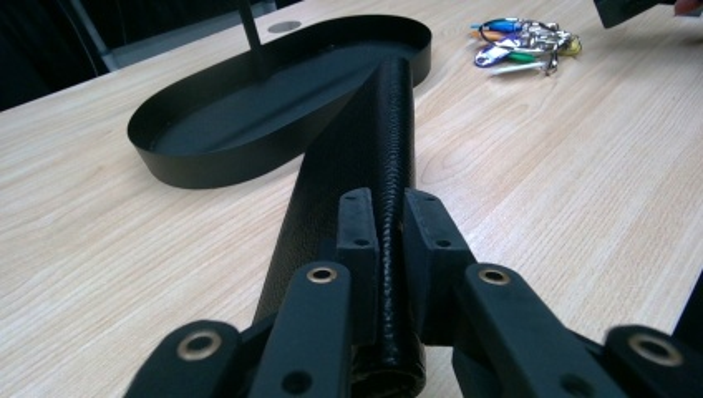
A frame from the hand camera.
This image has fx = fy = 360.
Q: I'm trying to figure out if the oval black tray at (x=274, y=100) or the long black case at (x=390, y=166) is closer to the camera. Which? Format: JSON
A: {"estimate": "long black case"}
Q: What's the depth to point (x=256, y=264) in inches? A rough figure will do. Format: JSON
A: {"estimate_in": 8}
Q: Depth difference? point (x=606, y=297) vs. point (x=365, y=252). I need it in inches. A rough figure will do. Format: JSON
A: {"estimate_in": 3}
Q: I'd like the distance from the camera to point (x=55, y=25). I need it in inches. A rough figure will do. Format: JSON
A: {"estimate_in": 54}
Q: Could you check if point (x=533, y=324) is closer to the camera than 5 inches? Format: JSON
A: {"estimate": true}
